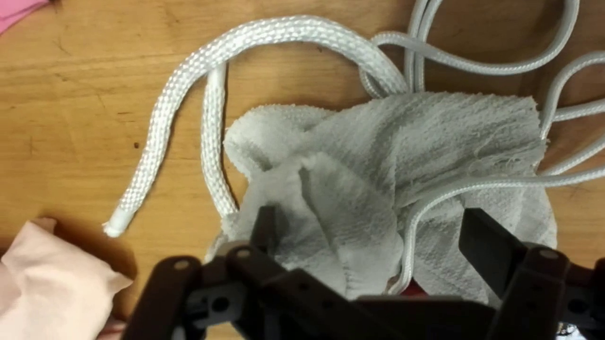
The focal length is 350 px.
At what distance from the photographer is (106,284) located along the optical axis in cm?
27.4

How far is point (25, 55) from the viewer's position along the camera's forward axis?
24.7 centimetres

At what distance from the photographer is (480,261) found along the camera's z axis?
14.3cm

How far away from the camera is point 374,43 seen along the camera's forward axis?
0.19m

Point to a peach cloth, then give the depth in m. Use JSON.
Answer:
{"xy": [52, 287], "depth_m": 0.266}

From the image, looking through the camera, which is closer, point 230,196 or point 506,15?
point 506,15

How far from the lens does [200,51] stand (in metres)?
0.21

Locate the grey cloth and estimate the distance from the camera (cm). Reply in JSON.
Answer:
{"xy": [340, 216], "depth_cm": 16.6}

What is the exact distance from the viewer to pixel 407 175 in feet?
0.60

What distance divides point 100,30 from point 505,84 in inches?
10.11

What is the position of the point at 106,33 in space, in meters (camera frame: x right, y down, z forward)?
(-0.131, -0.092, 0.230)

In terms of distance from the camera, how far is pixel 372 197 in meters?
0.17

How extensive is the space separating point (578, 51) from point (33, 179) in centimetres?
39.3

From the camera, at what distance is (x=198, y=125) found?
243 millimetres

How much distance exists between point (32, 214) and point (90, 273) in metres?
0.09

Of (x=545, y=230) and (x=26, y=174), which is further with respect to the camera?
(x=26, y=174)

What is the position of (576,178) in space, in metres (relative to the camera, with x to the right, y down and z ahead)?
(0.153, 0.004, 0.195)

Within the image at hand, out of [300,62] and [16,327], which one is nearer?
[300,62]

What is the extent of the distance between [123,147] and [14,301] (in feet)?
0.47
